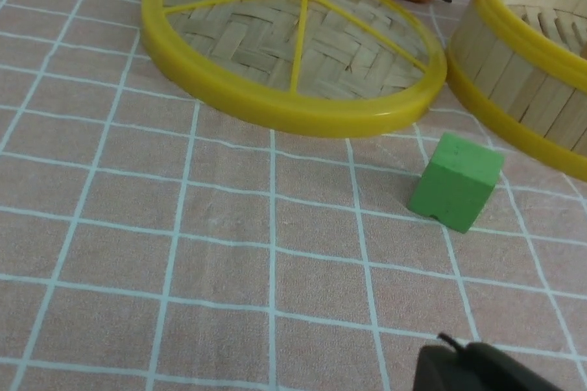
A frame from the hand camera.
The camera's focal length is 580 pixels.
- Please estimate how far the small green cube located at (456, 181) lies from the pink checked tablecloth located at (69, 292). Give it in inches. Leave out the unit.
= 7.9
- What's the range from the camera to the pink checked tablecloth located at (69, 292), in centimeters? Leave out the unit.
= 24.7
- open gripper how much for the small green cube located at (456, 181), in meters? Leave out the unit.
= 0.035
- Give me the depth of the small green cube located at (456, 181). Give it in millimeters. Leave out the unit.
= 305
